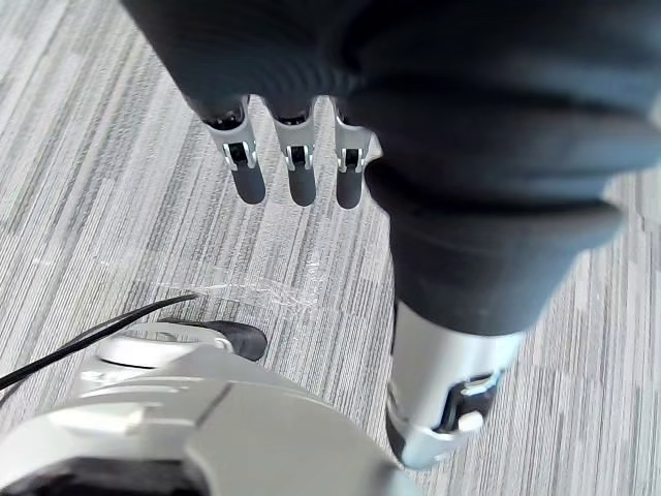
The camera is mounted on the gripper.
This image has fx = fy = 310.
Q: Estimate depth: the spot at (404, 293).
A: approximately 7.1 cm
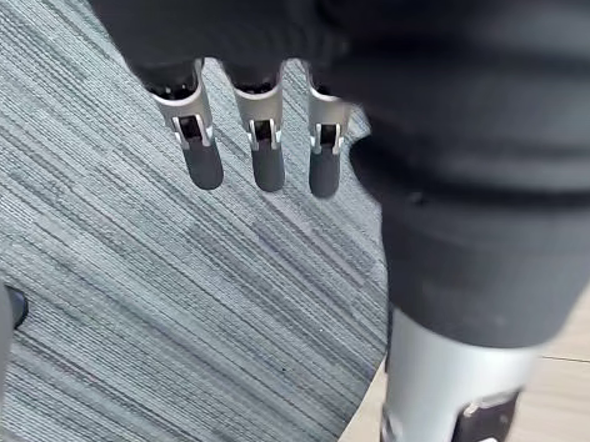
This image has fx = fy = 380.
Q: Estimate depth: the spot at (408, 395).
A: approximately 6.9 cm
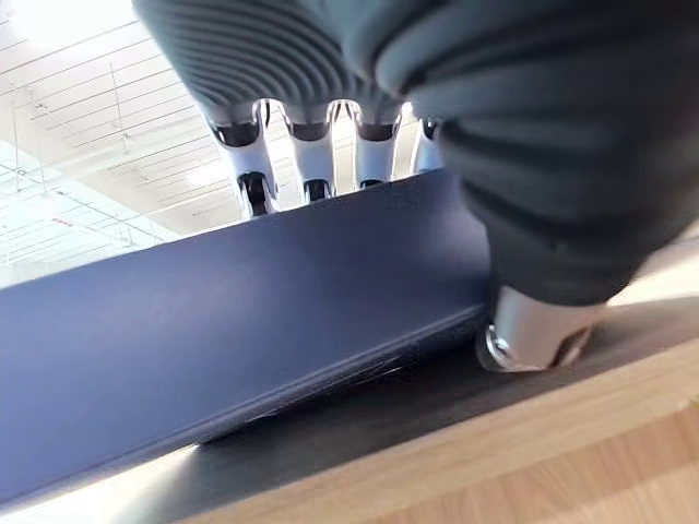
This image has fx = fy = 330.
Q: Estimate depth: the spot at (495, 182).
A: approximately 6.4 cm
